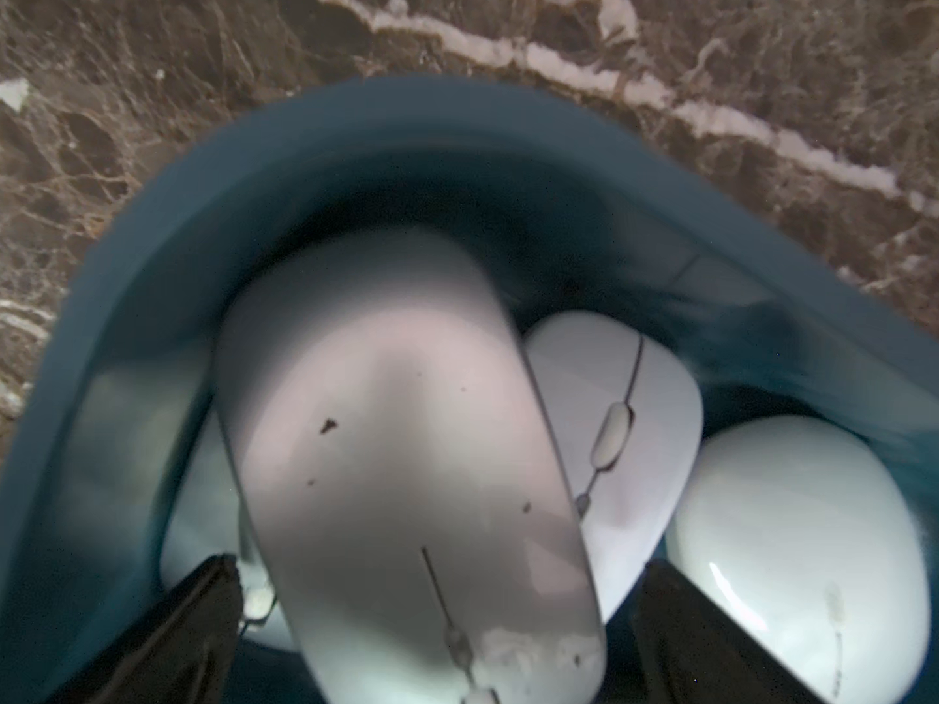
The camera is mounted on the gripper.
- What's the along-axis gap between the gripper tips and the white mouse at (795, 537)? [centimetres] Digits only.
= 1.2
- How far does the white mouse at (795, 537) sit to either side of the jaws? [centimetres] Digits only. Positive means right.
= +8.8
